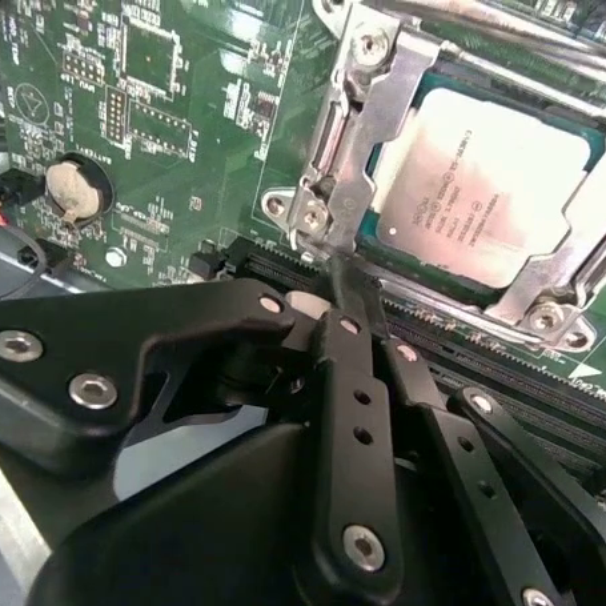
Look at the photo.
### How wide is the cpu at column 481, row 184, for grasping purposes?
About 4.4 cm, judging by the image.

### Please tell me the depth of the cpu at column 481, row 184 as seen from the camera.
The camera is 12.6 cm from the cpu at column 481, row 184.

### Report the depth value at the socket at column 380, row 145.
13.0 cm or so.

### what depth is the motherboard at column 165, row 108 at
Roughly 15.1 cm.

